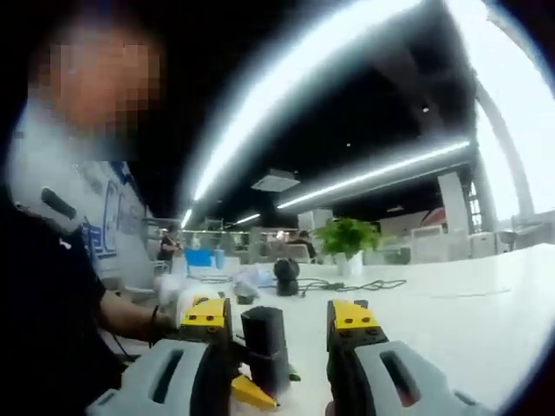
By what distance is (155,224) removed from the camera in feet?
14.127

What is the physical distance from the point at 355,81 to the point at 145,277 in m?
2.851

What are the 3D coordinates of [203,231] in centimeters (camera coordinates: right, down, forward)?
(-244.9, 53.8, 502.6)

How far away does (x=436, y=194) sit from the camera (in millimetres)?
3654

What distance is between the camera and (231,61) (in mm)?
1376

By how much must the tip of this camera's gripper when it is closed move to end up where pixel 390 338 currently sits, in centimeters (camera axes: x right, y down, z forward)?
(17.1, 16.3, 9.8)

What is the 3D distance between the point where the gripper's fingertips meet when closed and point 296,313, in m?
0.366

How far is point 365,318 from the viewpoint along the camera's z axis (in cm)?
7.5

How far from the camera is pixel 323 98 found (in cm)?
201.2

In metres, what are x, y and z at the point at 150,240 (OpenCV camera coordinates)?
(-3.724, 0.737, 3.990)

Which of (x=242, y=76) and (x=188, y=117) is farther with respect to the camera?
(x=188, y=117)

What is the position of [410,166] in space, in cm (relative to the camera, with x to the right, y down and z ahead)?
(299.3, -112.8, 357.5)

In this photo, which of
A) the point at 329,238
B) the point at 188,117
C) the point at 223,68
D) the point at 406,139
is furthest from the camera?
the point at 406,139

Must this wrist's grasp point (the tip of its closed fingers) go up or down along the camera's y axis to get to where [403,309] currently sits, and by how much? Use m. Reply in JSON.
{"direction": "down", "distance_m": 0.178}

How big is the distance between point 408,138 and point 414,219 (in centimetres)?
251.4

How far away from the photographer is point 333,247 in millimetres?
883

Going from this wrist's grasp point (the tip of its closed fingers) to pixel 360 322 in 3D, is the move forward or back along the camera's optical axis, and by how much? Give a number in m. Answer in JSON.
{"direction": "back", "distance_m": 0.055}

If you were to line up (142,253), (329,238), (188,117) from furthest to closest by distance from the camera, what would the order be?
(188,117) → (142,253) → (329,238)

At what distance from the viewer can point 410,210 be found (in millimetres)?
4227

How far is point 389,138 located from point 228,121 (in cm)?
270.8

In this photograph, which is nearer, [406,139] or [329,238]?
[329,238]

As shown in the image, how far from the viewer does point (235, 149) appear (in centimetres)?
309.2

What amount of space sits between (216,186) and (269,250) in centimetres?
233.3

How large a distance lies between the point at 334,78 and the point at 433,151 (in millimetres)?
2634

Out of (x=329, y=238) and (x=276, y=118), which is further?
(x=276, y=118)

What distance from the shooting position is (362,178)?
13.070 ft

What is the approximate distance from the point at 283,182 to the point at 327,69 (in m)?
2.857
